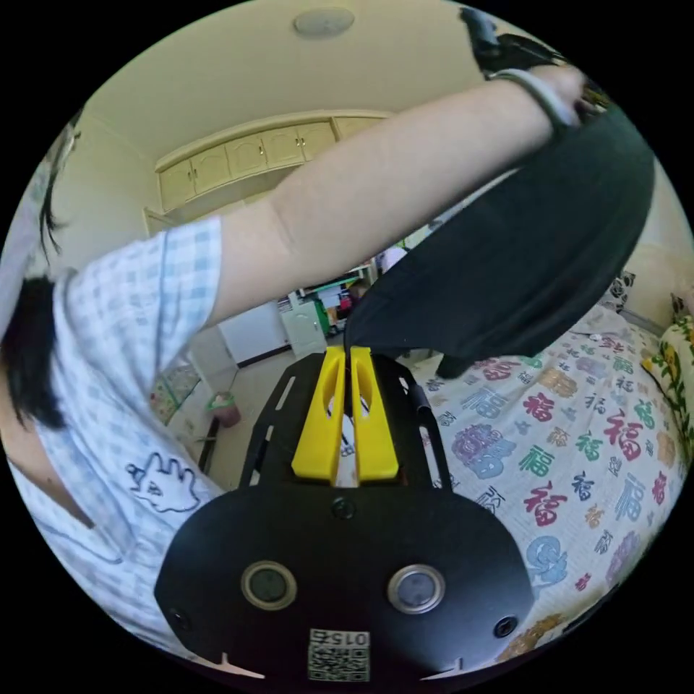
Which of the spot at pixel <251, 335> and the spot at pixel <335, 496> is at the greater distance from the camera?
the spot at pixel <251, 335>
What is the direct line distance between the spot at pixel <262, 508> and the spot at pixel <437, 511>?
about 0.05m
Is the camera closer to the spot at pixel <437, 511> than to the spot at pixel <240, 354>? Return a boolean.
true
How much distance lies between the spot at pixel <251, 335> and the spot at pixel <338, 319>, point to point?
about 1.38m
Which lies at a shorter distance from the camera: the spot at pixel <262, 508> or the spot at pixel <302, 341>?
the spot at pixel <262, 508>
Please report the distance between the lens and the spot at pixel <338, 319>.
about 3.07m
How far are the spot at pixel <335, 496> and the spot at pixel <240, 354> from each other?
about 3.48m
